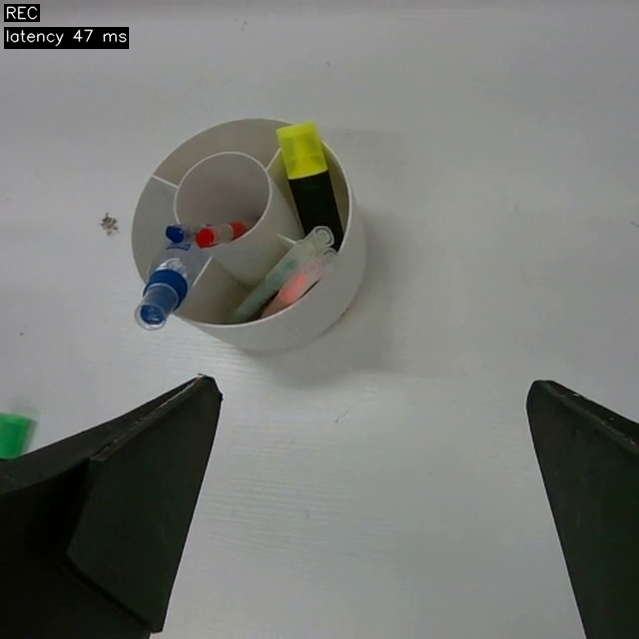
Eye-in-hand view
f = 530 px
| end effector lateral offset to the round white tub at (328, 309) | left by 29 mm |
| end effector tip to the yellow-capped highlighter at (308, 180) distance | 225 mm |
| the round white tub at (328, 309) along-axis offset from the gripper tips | 155 mm |
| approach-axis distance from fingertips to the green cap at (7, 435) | 110 mm |
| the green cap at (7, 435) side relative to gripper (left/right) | left |
